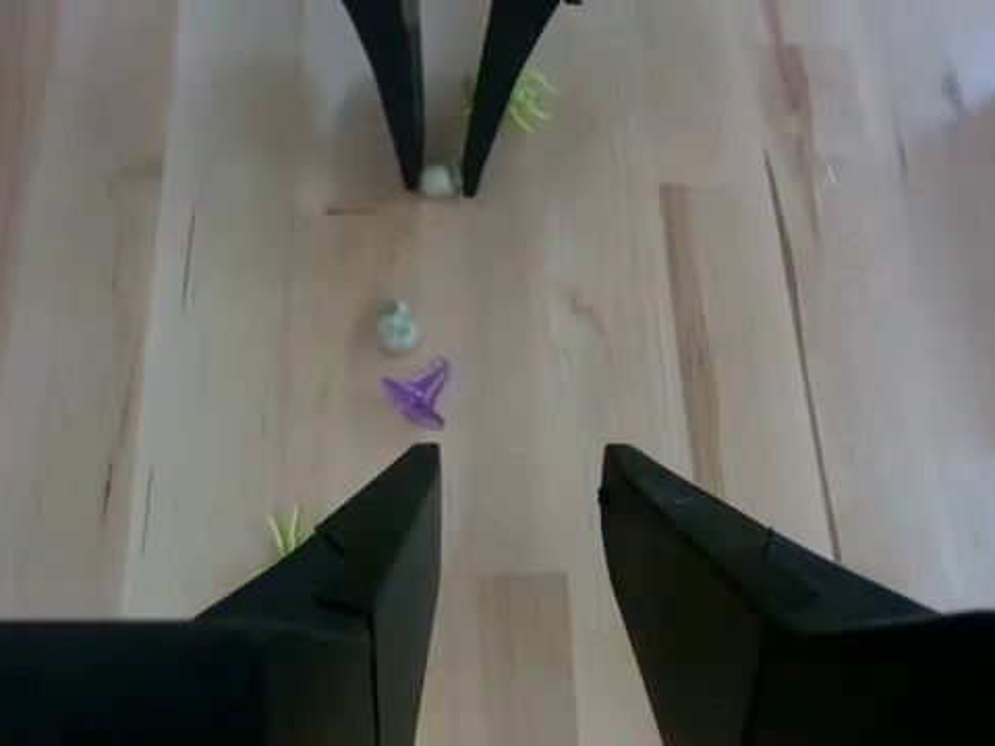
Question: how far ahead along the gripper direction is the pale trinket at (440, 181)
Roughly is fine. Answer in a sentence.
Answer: Projected onto the approach axis, the distance from the fingertips to the pale trinket at (440, 181) comes to 0.15 metres.

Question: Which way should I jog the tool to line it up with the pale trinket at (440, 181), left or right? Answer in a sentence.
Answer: In the photo, the pale trinket at (440, 181) is found to the left of the gripper.

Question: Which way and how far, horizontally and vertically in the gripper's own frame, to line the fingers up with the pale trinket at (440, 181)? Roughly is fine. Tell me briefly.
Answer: It's 0.02 metres to the left and 0.03 metres up.

